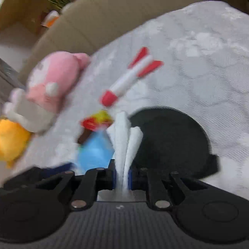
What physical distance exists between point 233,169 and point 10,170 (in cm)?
105.7

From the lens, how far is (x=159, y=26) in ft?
1.469

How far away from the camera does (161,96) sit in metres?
0.250

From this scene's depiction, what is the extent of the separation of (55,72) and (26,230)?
565 mm

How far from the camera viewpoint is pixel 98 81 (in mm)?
459

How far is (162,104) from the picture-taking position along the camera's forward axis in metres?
0.240

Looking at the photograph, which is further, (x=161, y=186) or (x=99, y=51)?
(x=99, y=51)

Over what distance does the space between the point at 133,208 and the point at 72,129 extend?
14.34 inches

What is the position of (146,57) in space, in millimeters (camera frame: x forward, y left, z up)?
(300, -51, 154)

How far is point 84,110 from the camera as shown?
0.404m

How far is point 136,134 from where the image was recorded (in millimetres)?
139

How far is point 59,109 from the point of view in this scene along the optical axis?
0.542 m

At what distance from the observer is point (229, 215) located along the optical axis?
0.039 metres

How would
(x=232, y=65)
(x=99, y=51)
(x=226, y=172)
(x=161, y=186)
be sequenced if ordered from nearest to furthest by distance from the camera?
1. (x=161, y=186)
2. (x=226, y=172)
3. (x=232, y=65)
4. (x=99, y=51)

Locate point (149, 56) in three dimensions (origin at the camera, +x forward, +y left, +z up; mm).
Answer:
(300, -57, 157)

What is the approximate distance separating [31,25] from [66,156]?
137.2 cm

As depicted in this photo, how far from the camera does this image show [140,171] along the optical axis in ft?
0.322

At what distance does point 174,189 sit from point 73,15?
846 millimetres

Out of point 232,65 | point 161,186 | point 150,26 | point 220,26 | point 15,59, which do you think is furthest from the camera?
point 15,59

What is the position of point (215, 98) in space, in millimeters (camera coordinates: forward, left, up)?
(182, -137, 40)

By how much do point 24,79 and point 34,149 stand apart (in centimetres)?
75.6

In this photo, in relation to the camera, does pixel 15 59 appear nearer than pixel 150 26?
No
